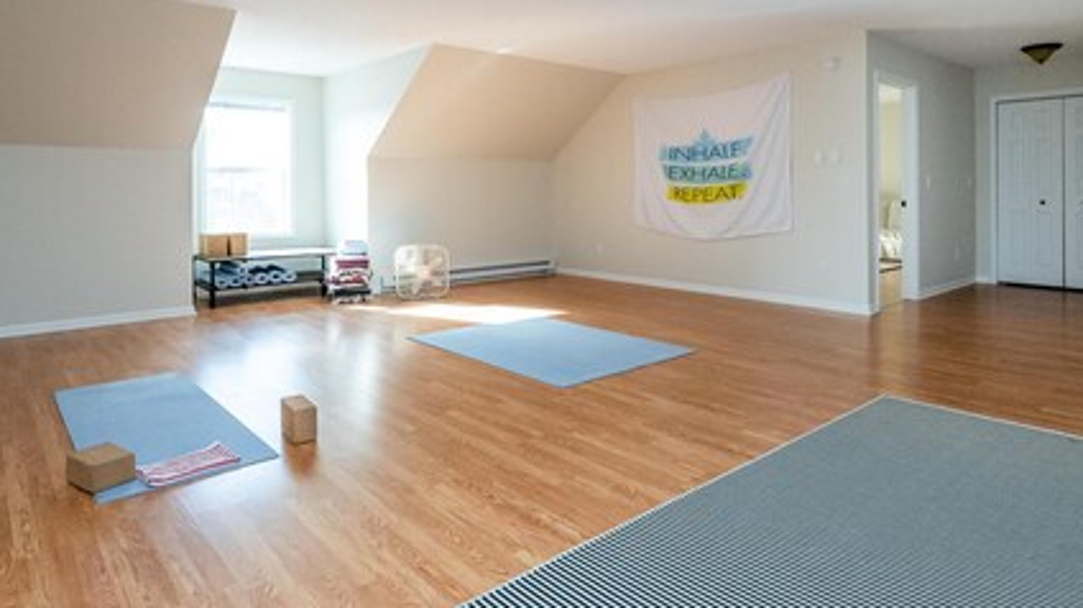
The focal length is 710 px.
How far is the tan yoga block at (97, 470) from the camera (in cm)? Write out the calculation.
Endpoints: (65, 469), (136, 470)
Physical span ≈ 26.8 cm
Span in pixels = √((136 − 65)² + (470 − 469)²) = 71 px
Depth = focal length × physical span / span in pixels = 710 × 26.8 / 71 = 268.0 cm
